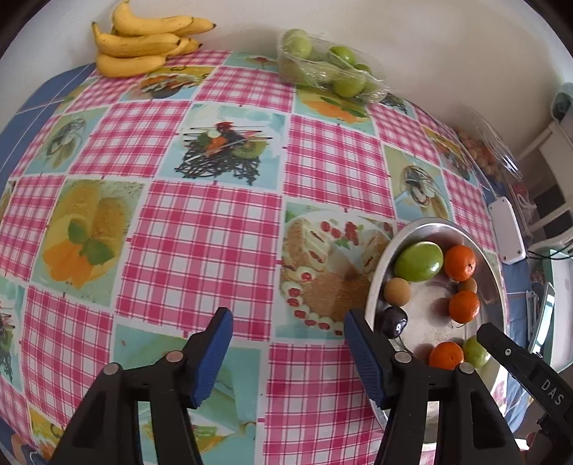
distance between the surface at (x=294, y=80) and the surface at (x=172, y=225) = 27 cm
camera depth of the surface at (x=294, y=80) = 28 cm
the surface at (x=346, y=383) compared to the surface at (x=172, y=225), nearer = The surface at (x=346, y=383)
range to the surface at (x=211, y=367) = 8 cm
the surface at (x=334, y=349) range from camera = 16 cm
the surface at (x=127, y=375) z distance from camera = 6 cm
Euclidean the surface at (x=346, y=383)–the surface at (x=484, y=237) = 32 cm
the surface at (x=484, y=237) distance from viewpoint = 27 cm
